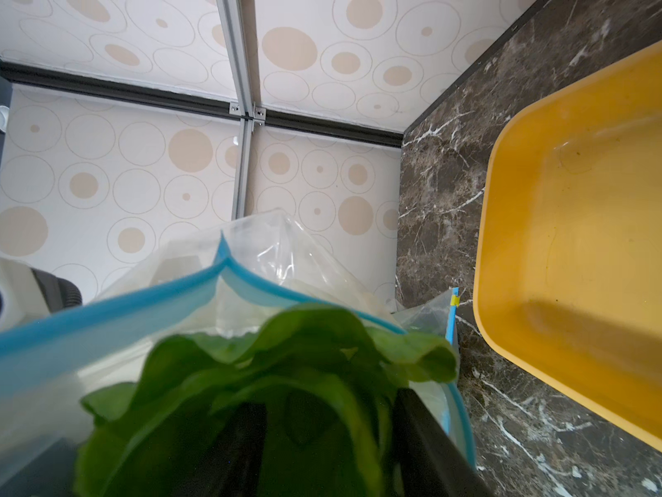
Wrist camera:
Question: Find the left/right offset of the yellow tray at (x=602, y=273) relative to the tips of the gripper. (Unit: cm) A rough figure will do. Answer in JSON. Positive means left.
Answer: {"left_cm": -27}

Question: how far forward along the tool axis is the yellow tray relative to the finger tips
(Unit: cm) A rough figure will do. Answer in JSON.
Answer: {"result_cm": 17}

